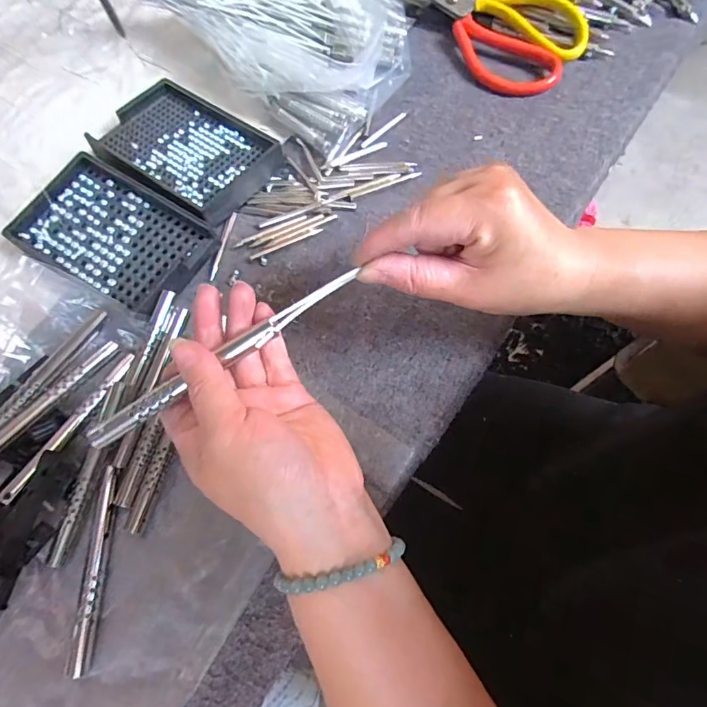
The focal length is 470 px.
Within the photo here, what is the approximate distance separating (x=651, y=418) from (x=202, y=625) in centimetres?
43.7

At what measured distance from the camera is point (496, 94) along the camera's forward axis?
1.363 ft

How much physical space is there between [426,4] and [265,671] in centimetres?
55.9

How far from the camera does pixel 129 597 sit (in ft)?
0.87

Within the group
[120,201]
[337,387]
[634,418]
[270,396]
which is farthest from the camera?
[634,418]

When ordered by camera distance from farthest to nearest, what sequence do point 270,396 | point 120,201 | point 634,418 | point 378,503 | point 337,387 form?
point 634,418, point 120,201, point 337,387, point 378,503, point 270,396

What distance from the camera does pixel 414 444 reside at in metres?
0.29

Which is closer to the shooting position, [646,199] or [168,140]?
[168,140]

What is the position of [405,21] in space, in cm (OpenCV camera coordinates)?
(5.0, -32.1, 45.1)

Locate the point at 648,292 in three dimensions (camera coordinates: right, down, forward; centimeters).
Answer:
(15.8, -3.3, 25.0)

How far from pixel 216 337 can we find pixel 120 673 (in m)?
0.19

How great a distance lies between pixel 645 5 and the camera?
1.470ft

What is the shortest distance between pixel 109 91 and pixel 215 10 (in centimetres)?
12.3

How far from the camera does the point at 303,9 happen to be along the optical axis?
416 millimetres

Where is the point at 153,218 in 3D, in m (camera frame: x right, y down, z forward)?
(-0.152, -0.102, 0.353)

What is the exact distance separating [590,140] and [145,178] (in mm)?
365

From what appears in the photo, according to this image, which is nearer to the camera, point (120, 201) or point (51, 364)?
point (51, 364)

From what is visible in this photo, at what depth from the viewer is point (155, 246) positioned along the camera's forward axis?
344 mm

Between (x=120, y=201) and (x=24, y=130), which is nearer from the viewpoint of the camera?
(x=120, y=201)

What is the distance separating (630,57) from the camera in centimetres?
43.2

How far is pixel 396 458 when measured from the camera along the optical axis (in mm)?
292

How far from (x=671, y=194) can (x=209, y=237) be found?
4.020ft

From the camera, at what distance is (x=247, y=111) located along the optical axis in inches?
16.35
